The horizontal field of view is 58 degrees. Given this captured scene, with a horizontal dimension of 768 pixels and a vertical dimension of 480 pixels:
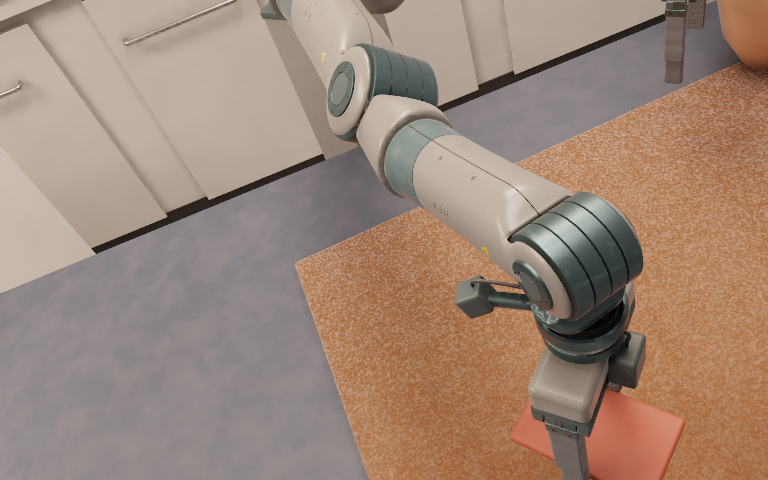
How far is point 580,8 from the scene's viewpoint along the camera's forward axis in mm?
2349

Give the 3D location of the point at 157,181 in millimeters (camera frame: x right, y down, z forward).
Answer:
(-776, -200, 2357)

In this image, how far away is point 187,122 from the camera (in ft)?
7.290

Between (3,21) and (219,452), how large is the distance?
5.031 feet

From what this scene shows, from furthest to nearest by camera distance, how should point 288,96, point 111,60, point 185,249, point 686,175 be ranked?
point 288,96 > point 111,60 > point 185,249 > point 686,175

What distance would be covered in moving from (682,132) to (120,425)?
0.956 meters

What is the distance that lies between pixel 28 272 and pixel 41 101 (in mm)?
677

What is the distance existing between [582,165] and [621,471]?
565mm

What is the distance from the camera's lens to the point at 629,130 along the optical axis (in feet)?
3.619

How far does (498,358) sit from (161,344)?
534mm

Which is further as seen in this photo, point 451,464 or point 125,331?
point 125,331

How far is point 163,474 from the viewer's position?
0.928 meters

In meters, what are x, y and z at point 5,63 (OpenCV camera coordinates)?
(-1.067, -0.497, 1.939)

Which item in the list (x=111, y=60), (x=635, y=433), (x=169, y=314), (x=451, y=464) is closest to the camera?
(x=635, y=433)

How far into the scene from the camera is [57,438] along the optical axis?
101.6 centimetres

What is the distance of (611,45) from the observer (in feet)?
4.190

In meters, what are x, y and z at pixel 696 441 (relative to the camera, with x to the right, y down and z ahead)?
(0.345, 0.223, 0.761)

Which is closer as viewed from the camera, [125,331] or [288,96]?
[125,331]

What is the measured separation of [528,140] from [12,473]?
0.948m

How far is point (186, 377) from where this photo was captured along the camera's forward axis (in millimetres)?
1027

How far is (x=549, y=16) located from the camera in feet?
7.664

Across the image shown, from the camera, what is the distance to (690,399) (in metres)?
0.793

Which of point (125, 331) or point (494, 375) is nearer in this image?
point (494, 375)
